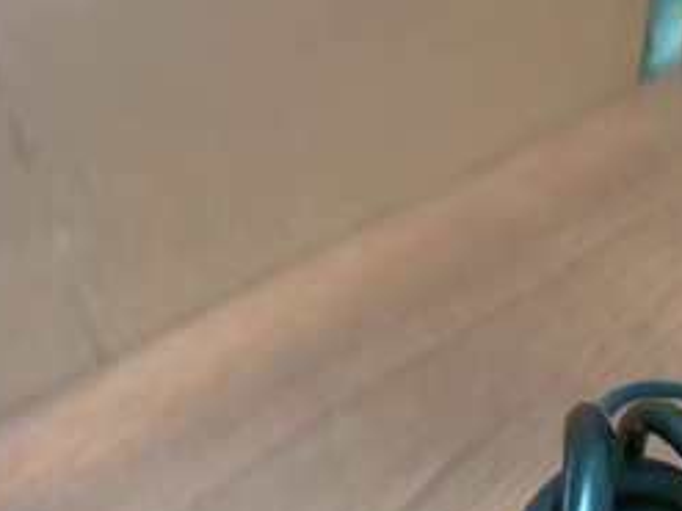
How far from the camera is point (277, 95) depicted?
2.387ft

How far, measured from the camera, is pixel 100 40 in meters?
0.63

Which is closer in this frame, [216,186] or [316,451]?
[316,451]

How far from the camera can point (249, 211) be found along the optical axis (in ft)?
2.49

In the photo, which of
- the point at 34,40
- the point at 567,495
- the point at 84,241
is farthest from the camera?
the point at 84,241

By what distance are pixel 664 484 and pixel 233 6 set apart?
0.60 m

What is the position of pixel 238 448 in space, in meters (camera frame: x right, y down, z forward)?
(-0.068, 0.135, 0.645)

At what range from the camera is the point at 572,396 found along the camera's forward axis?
64.5 centimetres

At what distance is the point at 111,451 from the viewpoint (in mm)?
657

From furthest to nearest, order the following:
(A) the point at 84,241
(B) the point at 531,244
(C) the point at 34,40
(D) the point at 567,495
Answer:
(B) the point at 531,244, (A) the point at 84,241, (C) the point at 34,40, (D) the point at 567,495

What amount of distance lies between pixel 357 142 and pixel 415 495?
1.079 feet

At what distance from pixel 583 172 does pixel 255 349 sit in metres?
0.38

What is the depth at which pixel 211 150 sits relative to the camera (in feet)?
2.34

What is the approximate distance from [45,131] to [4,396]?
0.645ft

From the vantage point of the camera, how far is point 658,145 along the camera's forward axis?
36.10 inches

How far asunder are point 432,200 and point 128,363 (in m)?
0.31

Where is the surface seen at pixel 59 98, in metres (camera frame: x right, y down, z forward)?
(-0.171, -0.097, 0.627)

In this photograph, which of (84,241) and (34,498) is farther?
(84,241)

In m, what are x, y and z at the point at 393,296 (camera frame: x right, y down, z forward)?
(0.046, 0.035, 0.758)

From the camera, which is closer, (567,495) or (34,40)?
(567,495)

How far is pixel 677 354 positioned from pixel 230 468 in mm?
344

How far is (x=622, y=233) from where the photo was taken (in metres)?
0.80

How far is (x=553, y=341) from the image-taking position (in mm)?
697
